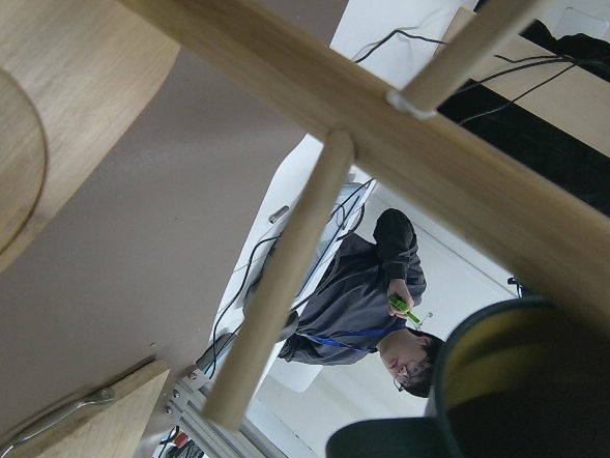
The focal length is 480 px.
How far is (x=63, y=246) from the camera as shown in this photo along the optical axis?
10.27 inches

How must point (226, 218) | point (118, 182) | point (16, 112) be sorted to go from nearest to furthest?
point (16, 112) < point (118, 182) < point (226, 218)

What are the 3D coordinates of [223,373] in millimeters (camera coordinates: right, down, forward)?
(-19, 33, 109)

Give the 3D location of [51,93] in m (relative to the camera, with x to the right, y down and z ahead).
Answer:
(-0.100, -0.053, 0.189)

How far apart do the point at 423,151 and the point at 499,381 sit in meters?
0.077

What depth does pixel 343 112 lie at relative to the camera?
131 mm

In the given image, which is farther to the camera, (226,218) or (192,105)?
(226,218)

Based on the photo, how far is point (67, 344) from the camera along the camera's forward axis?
12.69 inches

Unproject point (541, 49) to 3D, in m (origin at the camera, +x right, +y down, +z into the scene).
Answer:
(0.393, -0.300, 0.809)

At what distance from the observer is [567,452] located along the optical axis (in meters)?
0.144

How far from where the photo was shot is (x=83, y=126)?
21.1 centimetres

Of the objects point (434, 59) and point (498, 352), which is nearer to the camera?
point (434, 59)

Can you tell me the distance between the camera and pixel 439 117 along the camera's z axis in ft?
0.422

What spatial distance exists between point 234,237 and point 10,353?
199 millimetres

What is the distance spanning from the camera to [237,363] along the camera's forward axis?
4.27 inches

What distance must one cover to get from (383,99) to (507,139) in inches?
45.03

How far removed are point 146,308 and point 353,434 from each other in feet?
0.973

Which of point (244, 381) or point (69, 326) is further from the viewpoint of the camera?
point (69, 326)

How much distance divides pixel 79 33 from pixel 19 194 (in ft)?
0.242

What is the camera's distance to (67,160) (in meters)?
0.215

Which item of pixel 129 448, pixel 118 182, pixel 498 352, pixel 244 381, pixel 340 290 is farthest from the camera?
pixel 340 290

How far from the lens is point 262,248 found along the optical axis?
804 mm

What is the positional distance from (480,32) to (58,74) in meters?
0.156
